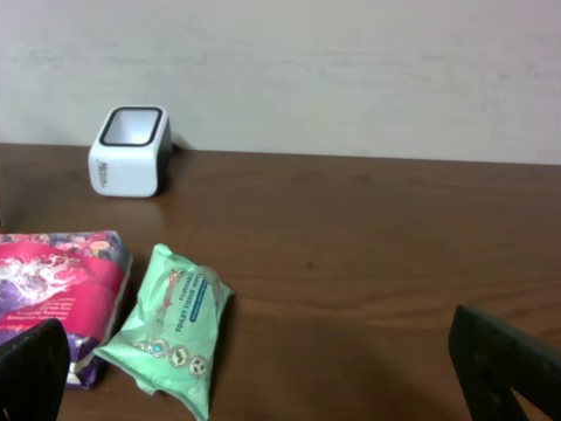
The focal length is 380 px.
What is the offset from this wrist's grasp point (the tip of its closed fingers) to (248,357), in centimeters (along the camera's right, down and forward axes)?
(-1.6, 7.4, 18.5)

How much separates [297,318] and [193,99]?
382mm

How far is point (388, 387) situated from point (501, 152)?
450 millimetres

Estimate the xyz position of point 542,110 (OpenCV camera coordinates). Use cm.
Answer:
(35.7, -13.7, 54.3)

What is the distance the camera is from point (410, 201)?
47.9 centimetres

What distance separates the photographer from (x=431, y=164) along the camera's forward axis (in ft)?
1.888

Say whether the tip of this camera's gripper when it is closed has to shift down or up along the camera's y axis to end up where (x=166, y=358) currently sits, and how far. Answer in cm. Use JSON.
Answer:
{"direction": "down", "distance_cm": 5.9}

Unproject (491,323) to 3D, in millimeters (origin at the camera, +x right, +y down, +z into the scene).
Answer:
(45, 24, 85)

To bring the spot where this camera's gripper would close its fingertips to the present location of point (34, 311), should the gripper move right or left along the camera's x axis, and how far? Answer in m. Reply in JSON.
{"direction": "left", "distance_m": 0.154}

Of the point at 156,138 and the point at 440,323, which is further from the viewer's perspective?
the point at 156,138

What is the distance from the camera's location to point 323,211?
45.5 centimetres

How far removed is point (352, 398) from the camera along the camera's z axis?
0.841 ft

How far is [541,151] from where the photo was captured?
57.4cm

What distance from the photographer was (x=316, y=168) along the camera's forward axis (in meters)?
0.552

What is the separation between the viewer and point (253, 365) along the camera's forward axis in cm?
27.4

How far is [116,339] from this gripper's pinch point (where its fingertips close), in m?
0.182

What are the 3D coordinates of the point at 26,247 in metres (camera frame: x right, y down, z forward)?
(-0.209, 0.030, 0.294)

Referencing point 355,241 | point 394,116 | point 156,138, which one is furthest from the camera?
point 394,116

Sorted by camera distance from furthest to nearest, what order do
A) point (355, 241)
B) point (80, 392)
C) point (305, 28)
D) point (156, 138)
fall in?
1. point (305, 28)
2. point (156, 138)
3. point (355, 241)
4. point (80, 392)

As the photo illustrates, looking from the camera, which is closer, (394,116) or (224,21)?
(224,21)

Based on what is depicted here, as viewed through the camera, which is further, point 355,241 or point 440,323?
point 355,241

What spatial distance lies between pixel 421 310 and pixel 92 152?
0.398 metres

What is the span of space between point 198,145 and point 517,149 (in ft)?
1.556

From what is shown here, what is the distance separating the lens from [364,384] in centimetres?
26.6

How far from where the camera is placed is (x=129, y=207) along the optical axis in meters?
0.451

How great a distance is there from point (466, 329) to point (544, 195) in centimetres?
49.9

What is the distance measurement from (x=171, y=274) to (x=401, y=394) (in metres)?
0.184
